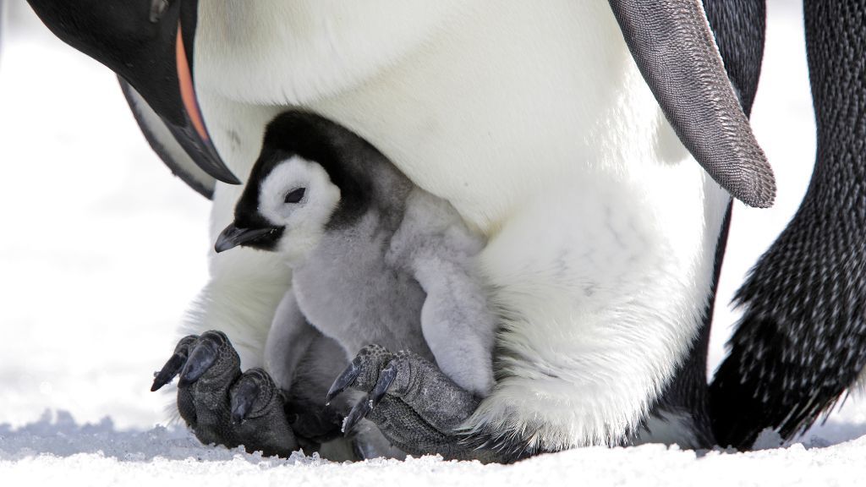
camera range to the emperor penguin seen at (x=363, y=252) (cm):
110.1
camera range to the spot at (x=302, y=213) (cm):
109.3
camera range to the spot at (x=430, y=271) (cm):
107.6
camera range to the spot at (x=353, y=70) (cm):
102.7
